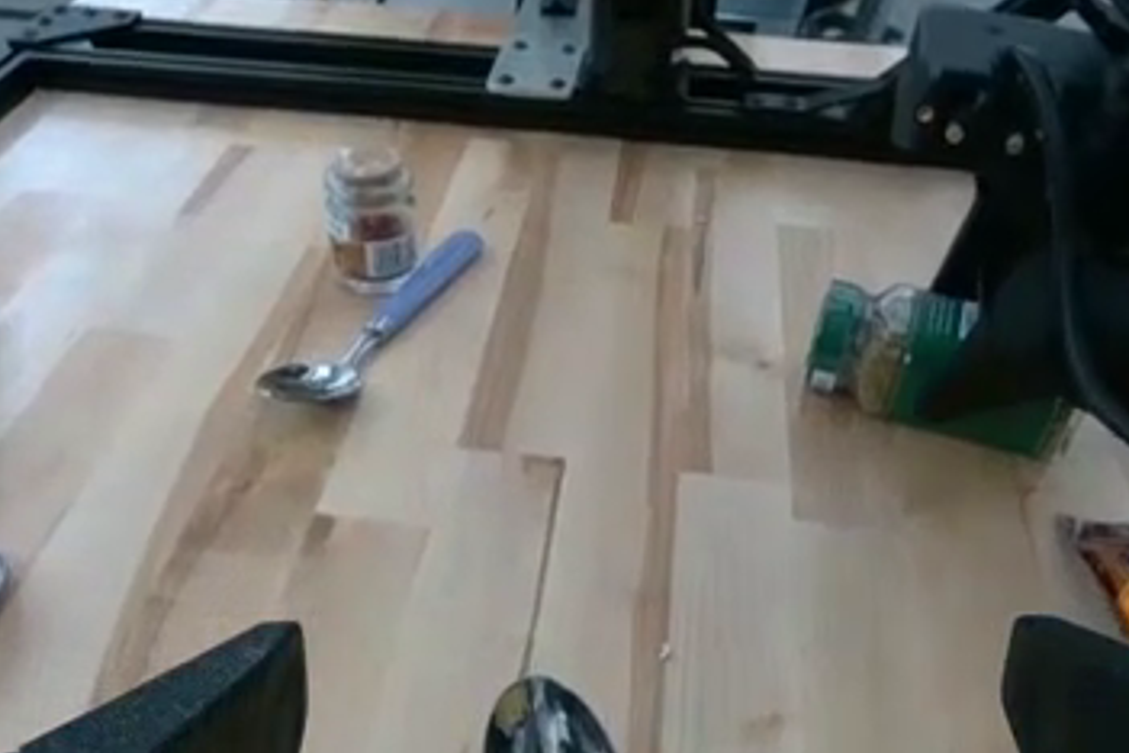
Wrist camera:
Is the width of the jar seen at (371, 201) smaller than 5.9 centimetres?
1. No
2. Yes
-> 2
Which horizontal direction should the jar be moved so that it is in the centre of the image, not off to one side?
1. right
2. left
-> 1
